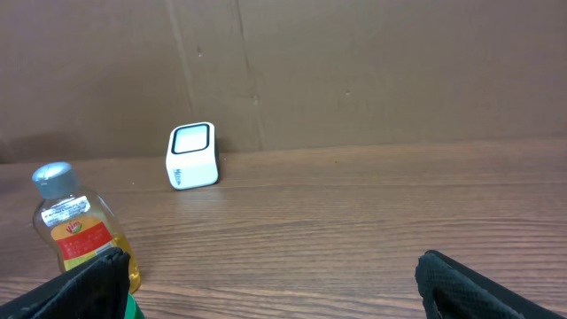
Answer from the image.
(1) how far is the bottle off the gripper centerline, left or right, in centimetres? Roughly is fine.
Solution: Left: 20 cm
(2) After a 20 cm push forward along its pointing axis, is the end effector still shy of the bottle?
Solution: Nope
